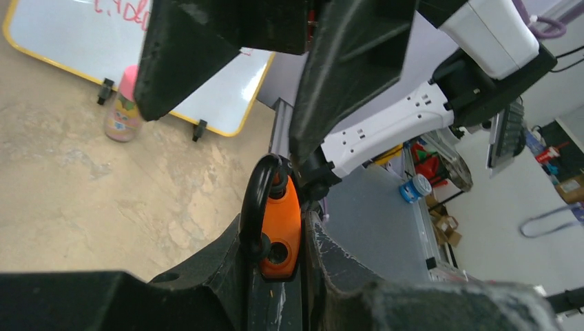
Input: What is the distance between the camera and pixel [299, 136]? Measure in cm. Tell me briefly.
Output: Roughly 9 centimetres.
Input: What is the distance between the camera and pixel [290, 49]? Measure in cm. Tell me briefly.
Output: Roughly 16 centimetres.
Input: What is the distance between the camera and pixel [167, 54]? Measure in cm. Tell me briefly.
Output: Roughly 12 centimetres.
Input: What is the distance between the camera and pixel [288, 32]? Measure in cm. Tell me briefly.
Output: Roughly 15 centimetres.
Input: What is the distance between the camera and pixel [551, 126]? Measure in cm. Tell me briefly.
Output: Roughly 268 centimetres.
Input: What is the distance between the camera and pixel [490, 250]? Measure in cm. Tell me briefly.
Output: Roughly 249 centimetres.
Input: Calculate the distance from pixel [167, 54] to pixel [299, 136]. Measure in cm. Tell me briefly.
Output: 7 centimetres
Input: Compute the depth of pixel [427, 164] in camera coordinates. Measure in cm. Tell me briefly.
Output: 262 centimetres from the camera.
